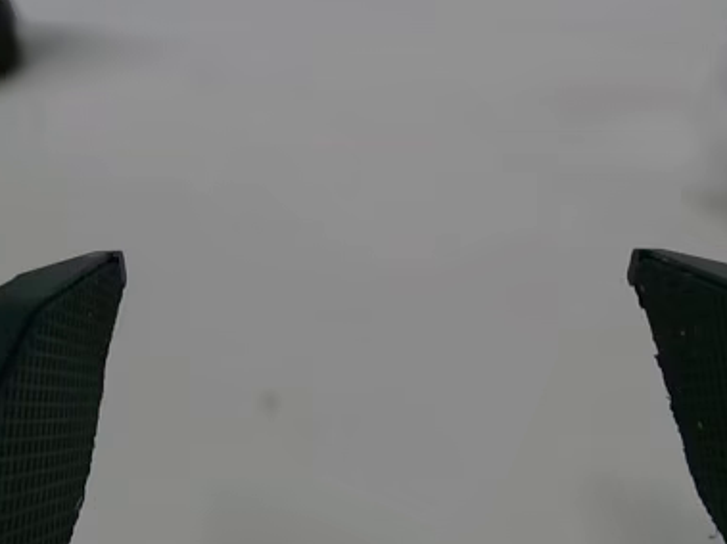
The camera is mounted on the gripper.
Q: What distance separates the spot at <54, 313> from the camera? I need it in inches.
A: 3.0
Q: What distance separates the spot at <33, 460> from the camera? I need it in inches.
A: 2.8
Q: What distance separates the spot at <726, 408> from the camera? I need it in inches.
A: 3.4
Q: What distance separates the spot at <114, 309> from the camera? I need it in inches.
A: 3.9
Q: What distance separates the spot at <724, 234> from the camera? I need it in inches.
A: 8.7
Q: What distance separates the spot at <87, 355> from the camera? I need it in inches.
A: 3.5
